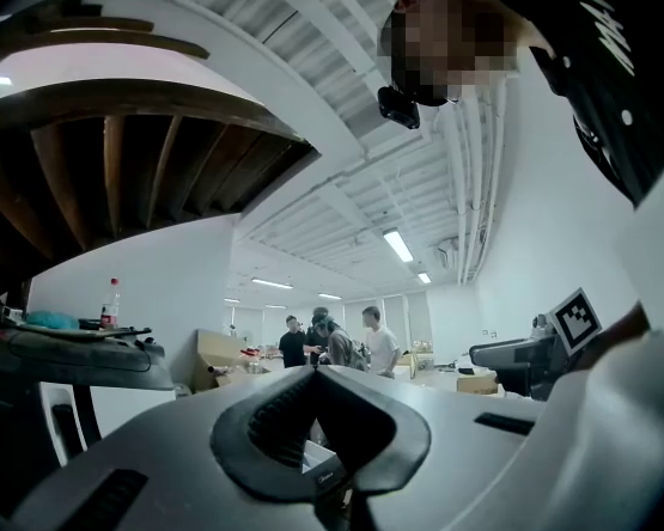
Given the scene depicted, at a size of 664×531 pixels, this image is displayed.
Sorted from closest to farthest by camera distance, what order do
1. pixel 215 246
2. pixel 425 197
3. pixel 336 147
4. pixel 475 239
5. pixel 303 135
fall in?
1. pixel 303 135
2. pixel 336 147
3. pixel 215 246
4. pixel 425 197
5. pixel 475 239

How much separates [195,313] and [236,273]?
3041 mm

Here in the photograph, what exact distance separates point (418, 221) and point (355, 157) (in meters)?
1.726

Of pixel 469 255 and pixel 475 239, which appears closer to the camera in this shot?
pixel 475 239

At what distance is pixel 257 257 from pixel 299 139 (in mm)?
2788

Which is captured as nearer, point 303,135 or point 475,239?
point 303,135

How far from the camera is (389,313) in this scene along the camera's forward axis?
5034 mm

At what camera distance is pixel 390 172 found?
1.737 metres

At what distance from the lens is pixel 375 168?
51.63 inches

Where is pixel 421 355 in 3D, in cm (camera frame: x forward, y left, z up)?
(447.5, -256.7, -249.4)

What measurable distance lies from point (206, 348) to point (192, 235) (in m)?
1.121

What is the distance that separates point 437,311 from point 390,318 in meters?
1.336

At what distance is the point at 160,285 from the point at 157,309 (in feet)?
0.693

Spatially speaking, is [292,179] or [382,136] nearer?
[382,136]

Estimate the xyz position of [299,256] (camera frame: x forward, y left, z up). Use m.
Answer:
(3.613, 0.656, 0.187)

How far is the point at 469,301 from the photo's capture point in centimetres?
426.2

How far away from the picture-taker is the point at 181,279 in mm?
1330

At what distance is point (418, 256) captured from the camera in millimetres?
3773

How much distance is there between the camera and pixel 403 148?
1129 millimetres

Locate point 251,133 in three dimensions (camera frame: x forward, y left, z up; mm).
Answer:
(892, 463, 809)

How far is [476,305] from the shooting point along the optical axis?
4.136 metres

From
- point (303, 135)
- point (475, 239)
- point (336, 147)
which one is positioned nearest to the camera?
point (303, 135)

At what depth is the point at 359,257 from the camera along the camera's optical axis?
12.630 feet
